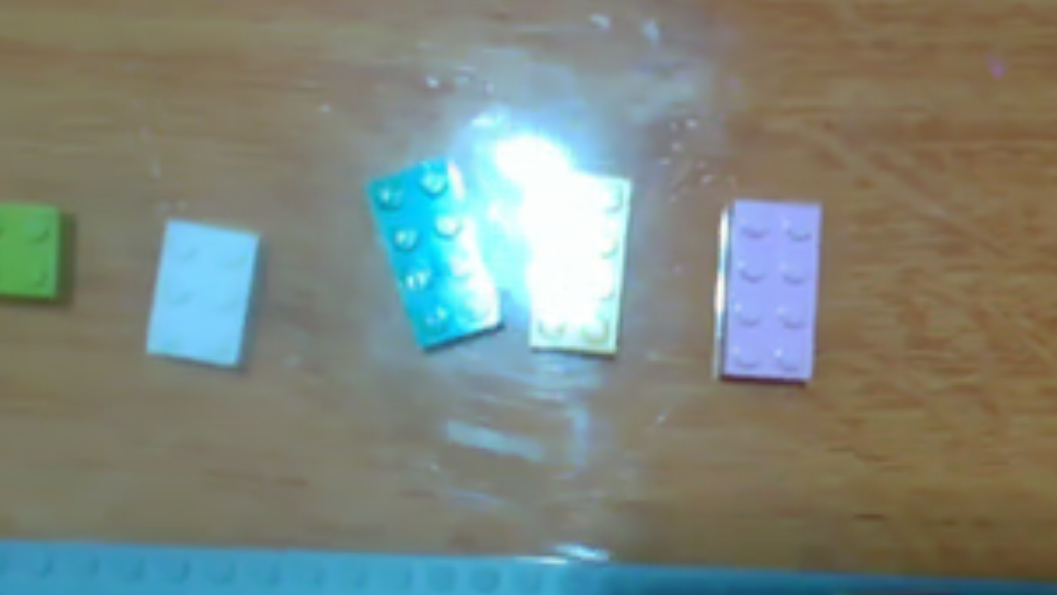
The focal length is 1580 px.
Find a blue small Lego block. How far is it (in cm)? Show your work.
Location: (425, 215)
Endpoints: (409, 170), (465, 336)
Span in pixels = √((465 - 409)² + (336 - 170)²) = 175 px
Actual span ≈ 3.1 cm
Depth = focal length × actual span / span in pixels = 1580 × 3.1 / 175 = 28.0 cm
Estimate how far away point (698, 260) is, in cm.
29.6
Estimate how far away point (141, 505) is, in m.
0.29
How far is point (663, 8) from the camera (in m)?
0.30
